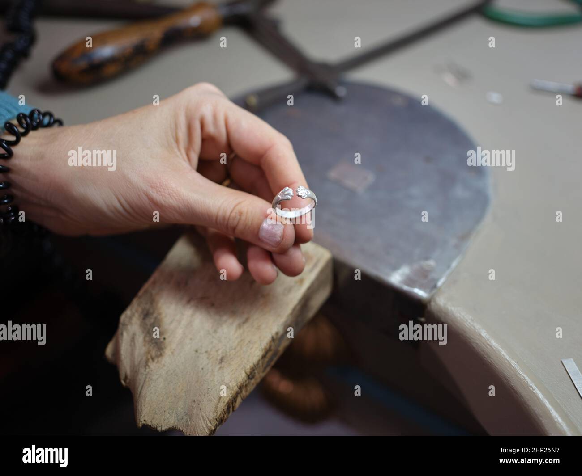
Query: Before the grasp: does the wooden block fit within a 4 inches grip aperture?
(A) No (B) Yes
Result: B
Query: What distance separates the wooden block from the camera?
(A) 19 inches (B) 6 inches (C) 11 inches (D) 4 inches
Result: C
